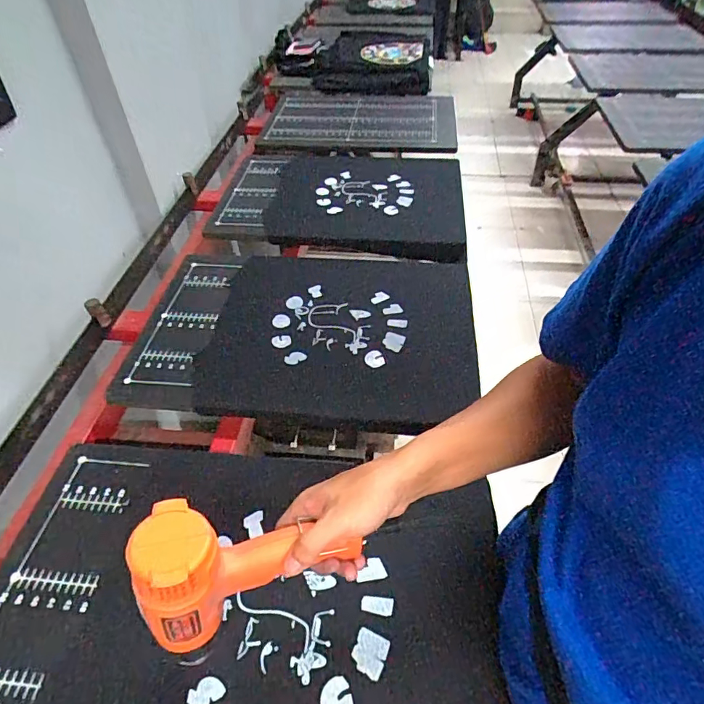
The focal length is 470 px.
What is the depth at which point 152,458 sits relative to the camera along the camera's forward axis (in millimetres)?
682

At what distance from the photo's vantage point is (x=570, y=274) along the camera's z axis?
2581mm

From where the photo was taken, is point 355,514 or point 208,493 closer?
point 355,514

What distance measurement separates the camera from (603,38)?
2.279m

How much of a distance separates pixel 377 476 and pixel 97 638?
0.389 m

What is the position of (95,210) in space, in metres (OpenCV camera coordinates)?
(-0.630, -0.348, 1.154)

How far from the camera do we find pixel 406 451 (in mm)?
423

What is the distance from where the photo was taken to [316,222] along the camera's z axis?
3.798 feet

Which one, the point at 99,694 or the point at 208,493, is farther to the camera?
the point at 208,493

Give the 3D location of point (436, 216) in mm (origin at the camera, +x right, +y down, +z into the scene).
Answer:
(225, -360, 1251)

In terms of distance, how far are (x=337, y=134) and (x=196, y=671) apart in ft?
4.626

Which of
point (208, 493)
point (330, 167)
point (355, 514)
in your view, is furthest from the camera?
point (330, 167)

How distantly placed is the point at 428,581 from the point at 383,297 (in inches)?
20.58

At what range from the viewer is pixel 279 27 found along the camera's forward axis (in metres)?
1.919

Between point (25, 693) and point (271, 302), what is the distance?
0.642 meters

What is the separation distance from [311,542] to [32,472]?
0.866 m

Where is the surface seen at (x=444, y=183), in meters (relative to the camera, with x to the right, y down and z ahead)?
(0.254, -0.462, 1.289)

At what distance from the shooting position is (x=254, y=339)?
851 millimetres

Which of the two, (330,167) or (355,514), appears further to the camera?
(330,167)

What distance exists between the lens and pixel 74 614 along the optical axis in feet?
1.778

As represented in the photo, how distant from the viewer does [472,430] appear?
1.444 feet

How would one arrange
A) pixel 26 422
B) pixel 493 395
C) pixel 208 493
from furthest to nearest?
pixel 26 422 > pixel 208 493 > pixel 493 395

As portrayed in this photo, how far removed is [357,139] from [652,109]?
0.901m
